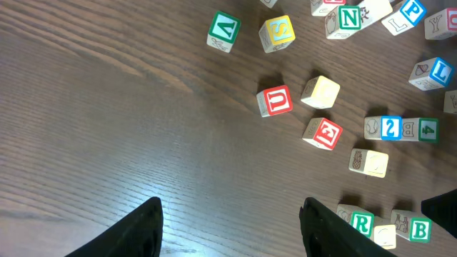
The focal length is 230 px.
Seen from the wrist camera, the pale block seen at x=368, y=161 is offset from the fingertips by 170 millimetres to the right.
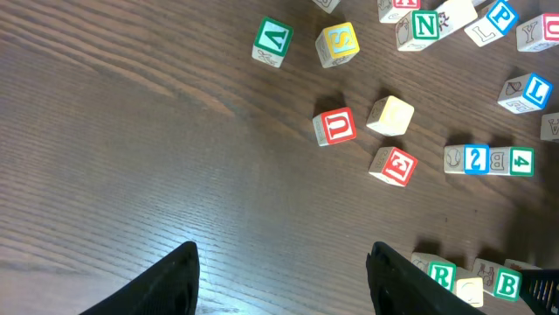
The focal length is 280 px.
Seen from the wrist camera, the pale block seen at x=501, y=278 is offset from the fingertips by 228 millimetres to the right.
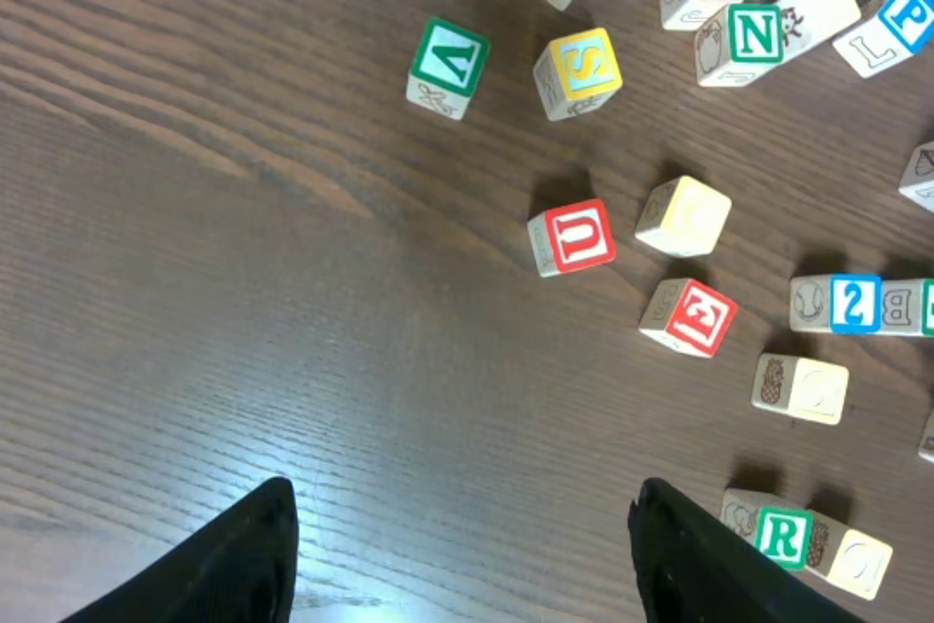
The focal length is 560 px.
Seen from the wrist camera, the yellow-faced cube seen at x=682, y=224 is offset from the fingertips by 107 millimetres to the right.
